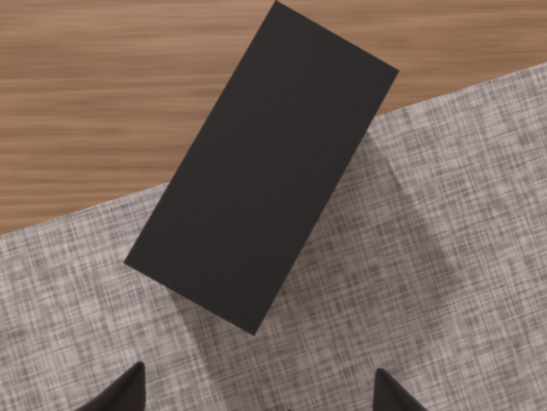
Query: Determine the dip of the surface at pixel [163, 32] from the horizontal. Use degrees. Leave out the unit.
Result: 0
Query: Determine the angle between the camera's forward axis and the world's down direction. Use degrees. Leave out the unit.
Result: 6
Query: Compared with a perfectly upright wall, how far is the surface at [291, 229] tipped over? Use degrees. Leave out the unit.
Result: 90
